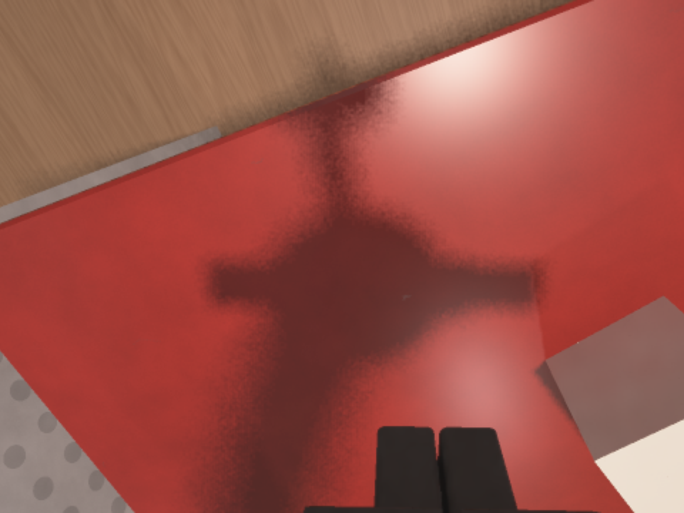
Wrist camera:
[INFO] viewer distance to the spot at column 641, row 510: 16.0cm
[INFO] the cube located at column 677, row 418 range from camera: 14.3cm
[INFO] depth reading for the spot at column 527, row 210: 17.8cm
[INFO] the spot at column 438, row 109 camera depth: 16.7cm
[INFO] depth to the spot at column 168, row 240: 20.2cm
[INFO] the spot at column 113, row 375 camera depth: 23.6cm
